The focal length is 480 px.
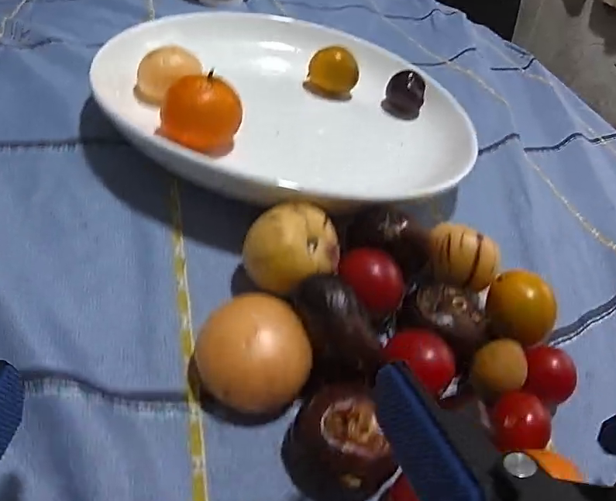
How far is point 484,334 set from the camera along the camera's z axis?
20.2cm

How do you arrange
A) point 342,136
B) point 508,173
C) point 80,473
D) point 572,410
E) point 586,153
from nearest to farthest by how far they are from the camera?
point 80,473
point 572,410
point 342,136
point 508,173
point 586,153

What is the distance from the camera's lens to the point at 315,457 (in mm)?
149

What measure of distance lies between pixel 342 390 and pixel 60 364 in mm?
103

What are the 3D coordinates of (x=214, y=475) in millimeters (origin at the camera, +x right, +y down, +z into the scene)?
(-29, 77, 149)

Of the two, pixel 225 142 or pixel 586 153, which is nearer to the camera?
pixel 225 142

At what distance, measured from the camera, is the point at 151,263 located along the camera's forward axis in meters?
0.21

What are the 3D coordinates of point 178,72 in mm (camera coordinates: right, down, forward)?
(-78, -112, 276)

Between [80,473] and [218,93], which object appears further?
[218,93]

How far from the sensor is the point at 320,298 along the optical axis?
0.17 metres

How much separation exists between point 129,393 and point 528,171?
13.16 inches

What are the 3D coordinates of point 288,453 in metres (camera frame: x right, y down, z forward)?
(-0.004, 0.073, 0.162)

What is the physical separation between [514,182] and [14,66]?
39.9cm

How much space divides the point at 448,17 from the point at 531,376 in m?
0.58

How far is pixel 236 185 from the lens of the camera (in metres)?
0.21

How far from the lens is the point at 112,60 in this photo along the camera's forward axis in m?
0.28

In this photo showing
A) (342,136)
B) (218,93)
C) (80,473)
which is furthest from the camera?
(342,136)

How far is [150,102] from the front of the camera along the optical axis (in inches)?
11.12

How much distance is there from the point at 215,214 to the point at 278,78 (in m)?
0.16

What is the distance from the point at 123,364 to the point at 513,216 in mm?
260

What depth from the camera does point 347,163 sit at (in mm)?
289

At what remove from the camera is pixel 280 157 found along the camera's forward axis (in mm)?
277
